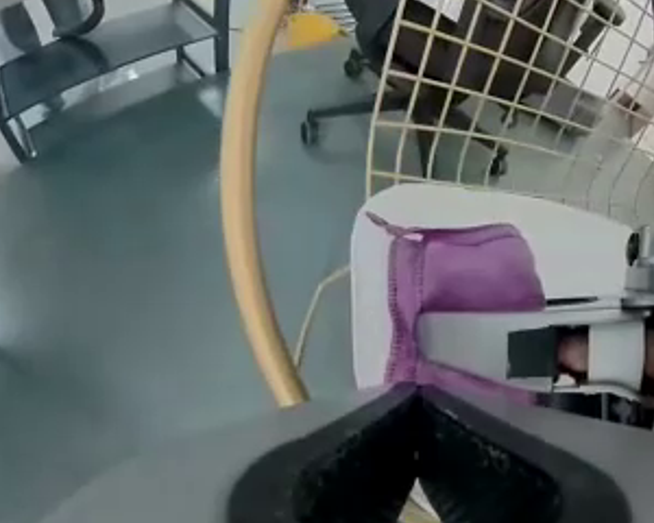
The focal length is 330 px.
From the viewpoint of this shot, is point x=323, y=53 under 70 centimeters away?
nope
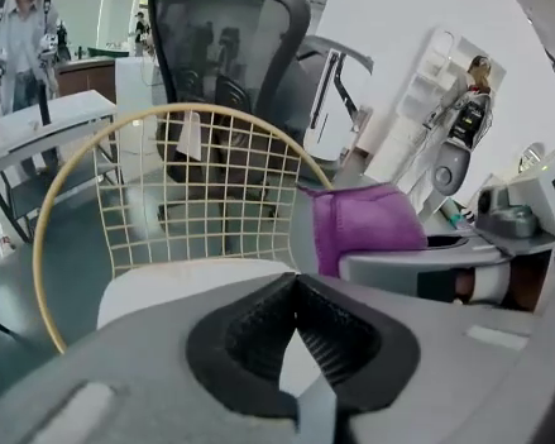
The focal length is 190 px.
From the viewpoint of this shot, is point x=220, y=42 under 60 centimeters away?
yep
